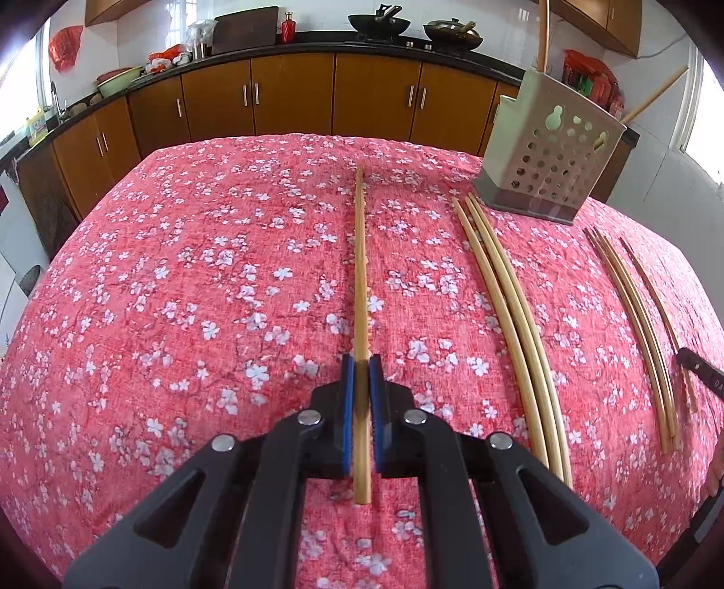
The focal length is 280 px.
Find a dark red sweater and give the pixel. not in view
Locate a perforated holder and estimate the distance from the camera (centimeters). 550,154, 18.1 cm
